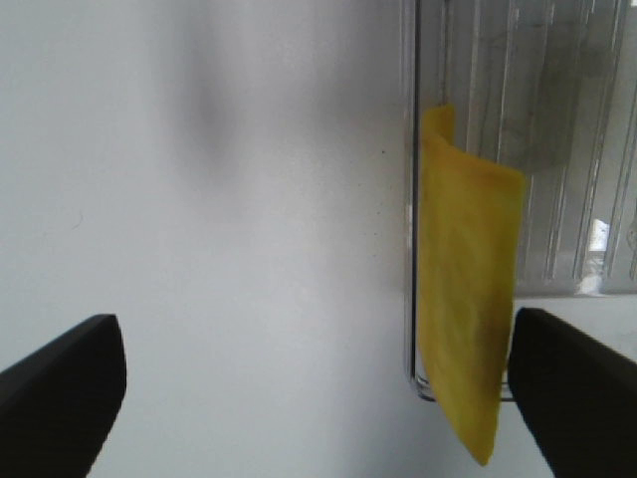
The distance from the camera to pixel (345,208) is 19.7 centimeters.
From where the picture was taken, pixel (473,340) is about 12.2 centimeters away.
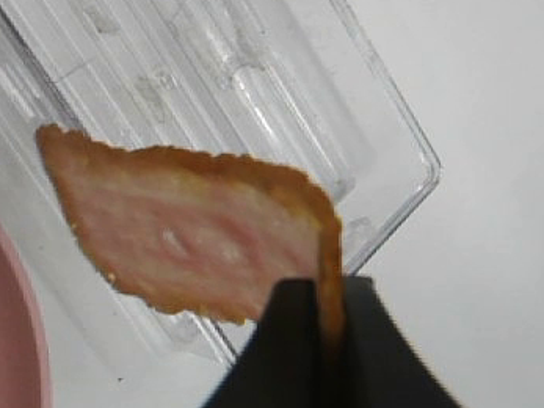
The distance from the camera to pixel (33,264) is 28.8 centimeters.
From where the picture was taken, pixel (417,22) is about 42.1 centimeters away.
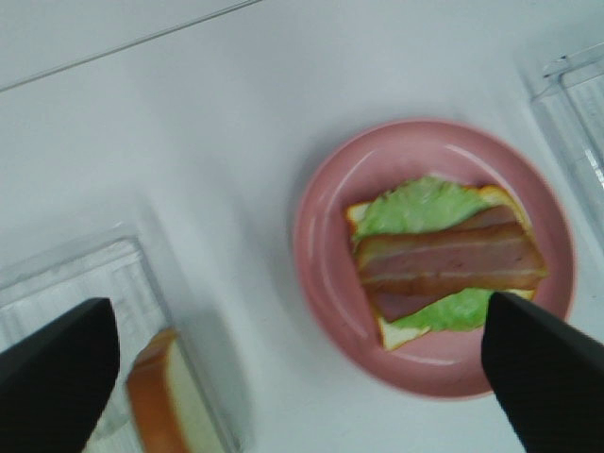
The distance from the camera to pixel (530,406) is 10.1 centimeters.
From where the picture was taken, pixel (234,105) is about 37.9 centimeters away.
